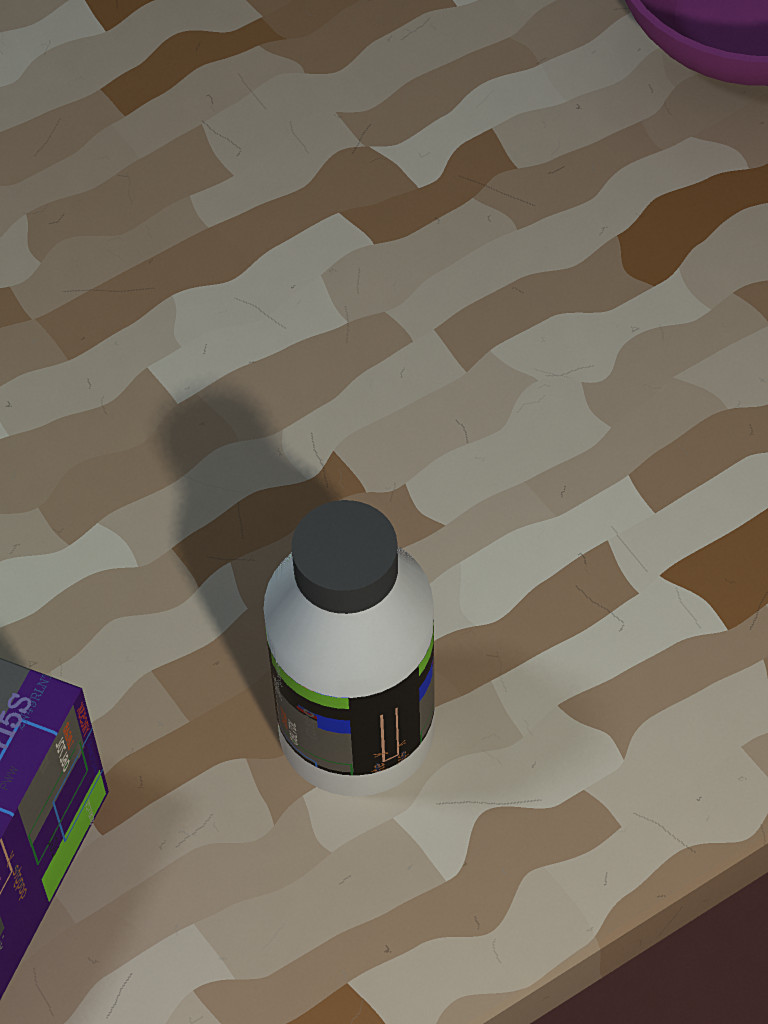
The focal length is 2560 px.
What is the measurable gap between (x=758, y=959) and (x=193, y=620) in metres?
0.967

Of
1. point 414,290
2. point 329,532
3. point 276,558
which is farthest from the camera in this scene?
point 414,290

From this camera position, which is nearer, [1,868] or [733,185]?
[1,868]

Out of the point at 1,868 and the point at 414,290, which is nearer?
the point at 1,868

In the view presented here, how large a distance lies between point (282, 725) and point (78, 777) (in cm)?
6.6

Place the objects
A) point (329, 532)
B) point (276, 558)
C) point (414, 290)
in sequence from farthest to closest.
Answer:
point (414, 290)
point (276, 558)
point (329, 532)

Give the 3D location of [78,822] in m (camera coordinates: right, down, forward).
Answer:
(-0.094, 0.095, 0.788)

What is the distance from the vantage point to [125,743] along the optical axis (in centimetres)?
81.7

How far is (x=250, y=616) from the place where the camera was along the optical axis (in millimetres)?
841

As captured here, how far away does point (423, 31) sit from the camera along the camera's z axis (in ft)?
3.199

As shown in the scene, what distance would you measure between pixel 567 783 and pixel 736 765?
0.176 feet

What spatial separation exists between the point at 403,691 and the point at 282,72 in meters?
0.305

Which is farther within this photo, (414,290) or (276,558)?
(414,290)

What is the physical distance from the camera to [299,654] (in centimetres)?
74.1

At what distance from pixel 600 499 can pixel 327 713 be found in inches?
5.91

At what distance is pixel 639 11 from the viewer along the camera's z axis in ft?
3.036

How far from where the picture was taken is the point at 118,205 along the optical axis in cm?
93.4

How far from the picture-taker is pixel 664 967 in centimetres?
171.5

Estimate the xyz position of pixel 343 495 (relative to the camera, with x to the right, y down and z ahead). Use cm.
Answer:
(-1.4, -0.6, 86.5)

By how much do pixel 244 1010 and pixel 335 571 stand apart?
0.473 feet

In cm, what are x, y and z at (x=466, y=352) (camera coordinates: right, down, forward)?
(2.9, -5.6, 89.5)

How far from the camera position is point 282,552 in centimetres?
85.4

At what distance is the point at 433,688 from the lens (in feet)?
2.589
